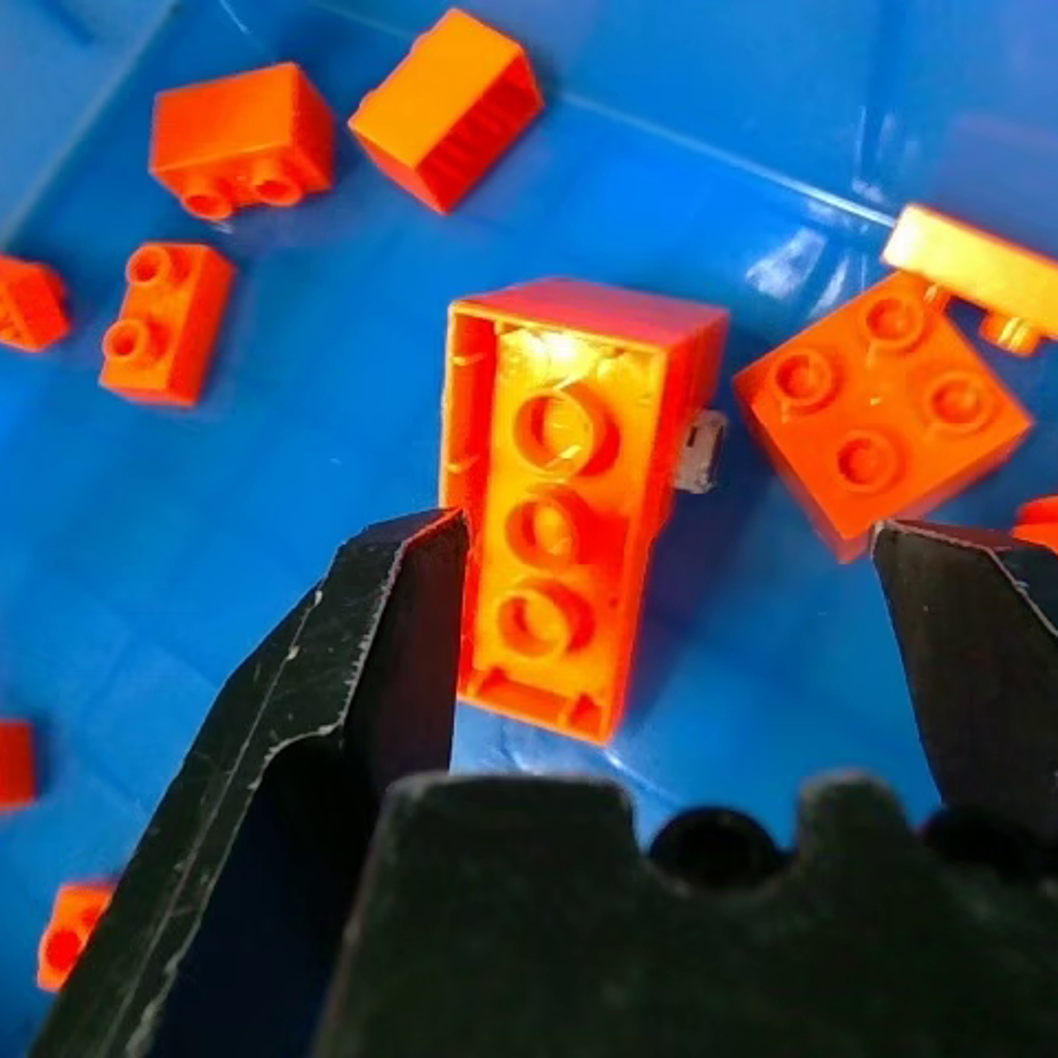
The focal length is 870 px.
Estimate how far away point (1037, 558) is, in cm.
8.6
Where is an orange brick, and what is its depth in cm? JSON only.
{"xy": [876, 408], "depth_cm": 13.0}
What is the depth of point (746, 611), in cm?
14.2
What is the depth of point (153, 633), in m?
0.17
